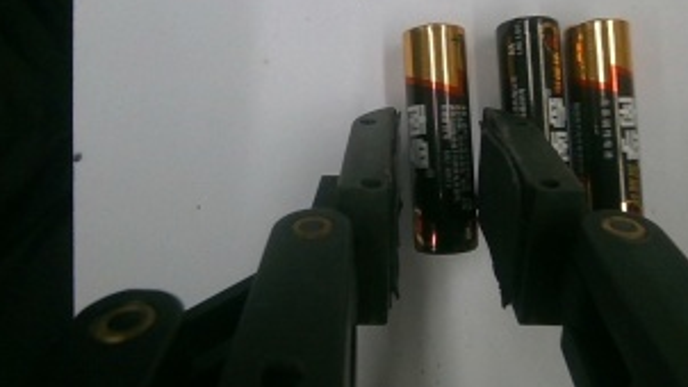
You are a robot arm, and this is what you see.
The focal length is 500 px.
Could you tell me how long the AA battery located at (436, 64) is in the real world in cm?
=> Approx. 4.3 centimeters.
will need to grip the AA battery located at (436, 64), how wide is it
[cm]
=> Approx. 1.1 centimeters.
